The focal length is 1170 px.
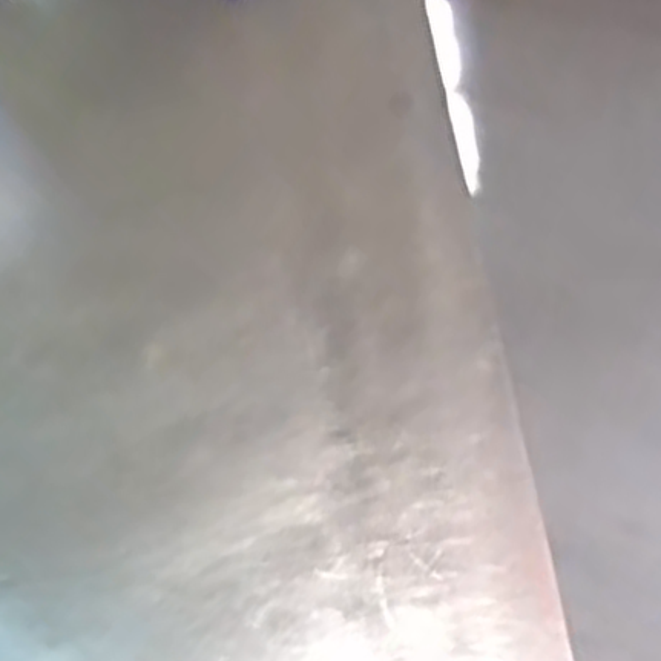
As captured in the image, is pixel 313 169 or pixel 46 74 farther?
pixel 46 74

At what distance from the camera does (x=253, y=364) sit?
79.2 cm

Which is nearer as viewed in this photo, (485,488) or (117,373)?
(485,488)

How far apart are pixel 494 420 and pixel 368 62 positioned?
0.32 m

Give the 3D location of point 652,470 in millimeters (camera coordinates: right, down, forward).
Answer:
(422, 182, 1498)

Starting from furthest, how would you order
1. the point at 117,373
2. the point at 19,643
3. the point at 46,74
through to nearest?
the point at 46,74 → the point at 117,373 → the point at 19,643

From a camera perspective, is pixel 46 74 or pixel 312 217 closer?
pixel 312 217

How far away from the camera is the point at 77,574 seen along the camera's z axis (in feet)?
2.34

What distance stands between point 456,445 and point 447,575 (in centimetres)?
9.4

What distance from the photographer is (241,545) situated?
706mm

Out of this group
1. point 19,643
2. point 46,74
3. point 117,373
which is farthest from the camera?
point 46,74

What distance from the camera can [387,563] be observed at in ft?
2.24

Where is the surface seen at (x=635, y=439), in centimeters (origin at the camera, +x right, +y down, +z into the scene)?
(40.3, 14.3, 151.5)

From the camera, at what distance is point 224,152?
90.6 centimetres

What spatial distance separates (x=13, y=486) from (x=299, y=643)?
0.722 ft

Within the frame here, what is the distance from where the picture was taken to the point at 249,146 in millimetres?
906

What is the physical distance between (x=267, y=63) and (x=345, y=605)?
1.605 feet

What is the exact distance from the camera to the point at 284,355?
79.5 cm

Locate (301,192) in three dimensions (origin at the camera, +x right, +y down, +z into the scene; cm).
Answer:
(-2.0, -9.9, 86.1)

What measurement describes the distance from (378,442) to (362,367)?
0.06 m

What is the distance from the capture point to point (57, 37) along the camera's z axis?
1087 millimetres

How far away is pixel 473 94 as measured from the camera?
201.4cm

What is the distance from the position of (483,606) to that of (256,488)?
16.4cm
